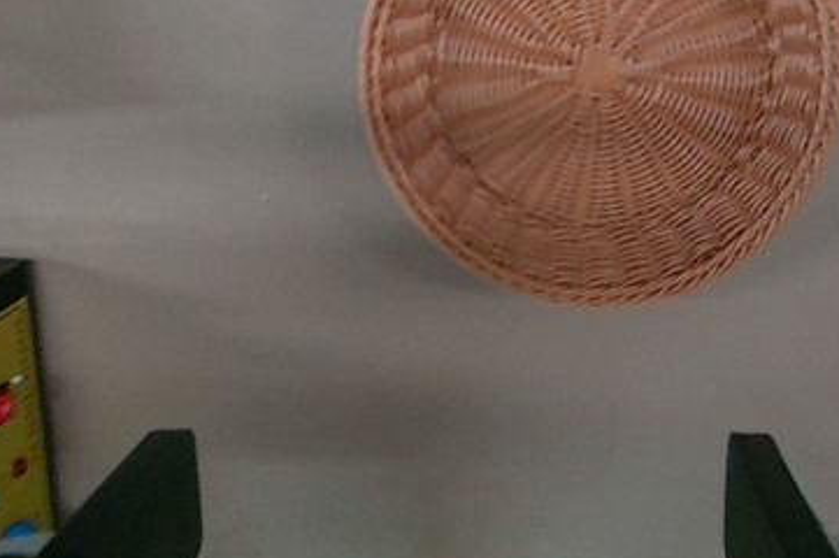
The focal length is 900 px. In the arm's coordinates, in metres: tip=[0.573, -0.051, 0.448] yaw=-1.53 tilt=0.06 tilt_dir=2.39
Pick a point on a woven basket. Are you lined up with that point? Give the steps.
Woven basket: pixel (605, 54)
Where the gripper would land: (540, 102)
Gap right in the picture ≈ 0.041 m
Gap up in the picture ≈ 0.031 m
Picture right, in the arm's axes = (cos(yaw), sin(yaw)) = (cos(-1.53), sin(-1.53)) = (0.041, -0.999)
Picture up, in the arm's axes = (-sin(yaw), cos(yaw)) = (0.999, 0.041)
Move = gap right × picture right + gap up × picture up = 0.041 × (0.041, -0.999) + 0.031 × (0.999, 0.041) = (0.033, -0.040) m
Target = tip + move = (0.573, -0.051) + (0.033, -0.040) = (0.606, -0.091) m
Distance to move = √(0.033² + (-0.040)²) = 0.052 m
Lined up (within 0.02 m)? 0.052 ≥ 0.02, so no
